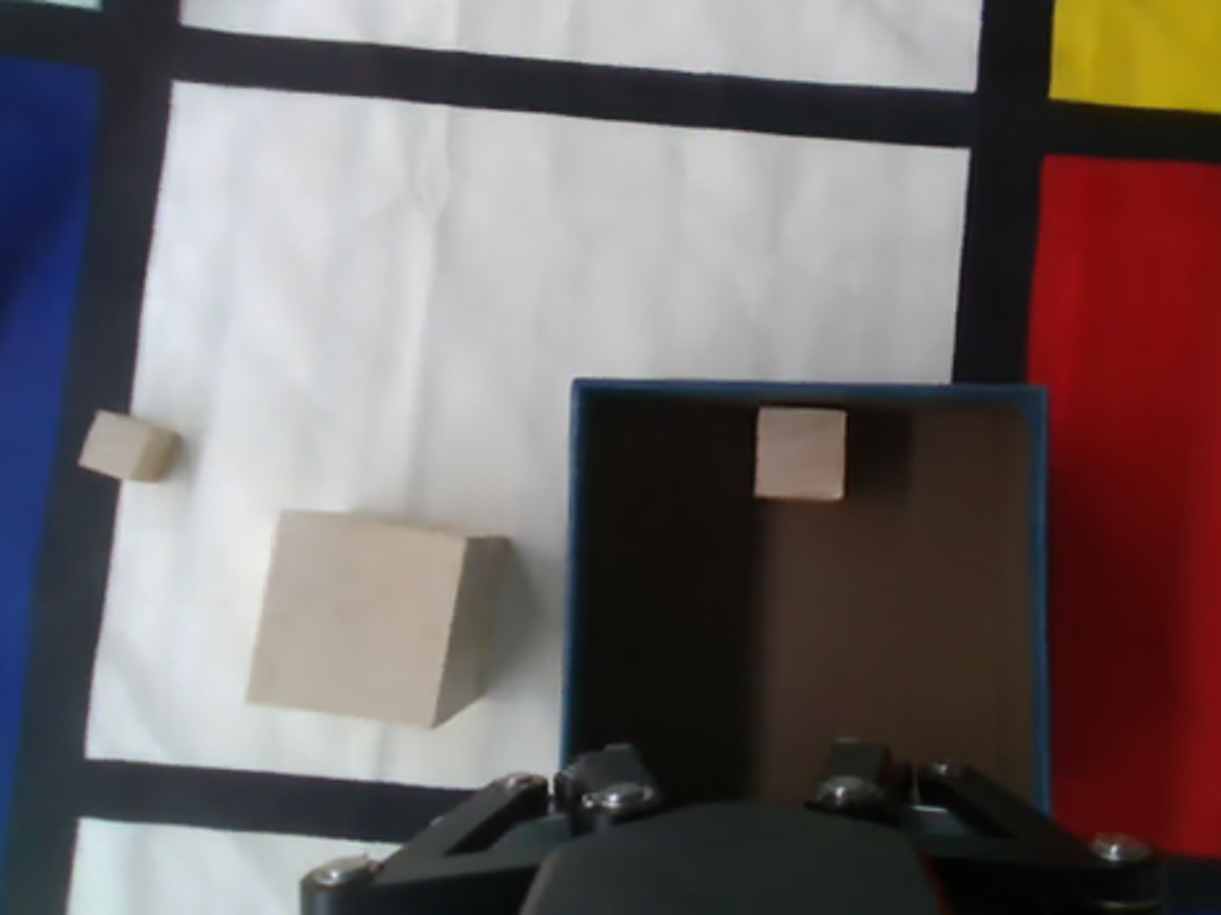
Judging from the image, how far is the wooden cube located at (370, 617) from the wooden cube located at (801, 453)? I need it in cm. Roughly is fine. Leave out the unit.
15

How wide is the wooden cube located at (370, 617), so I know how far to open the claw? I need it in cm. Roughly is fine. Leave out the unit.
7

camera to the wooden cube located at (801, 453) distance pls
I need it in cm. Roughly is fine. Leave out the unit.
39

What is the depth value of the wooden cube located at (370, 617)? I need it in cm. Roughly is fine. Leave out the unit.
36

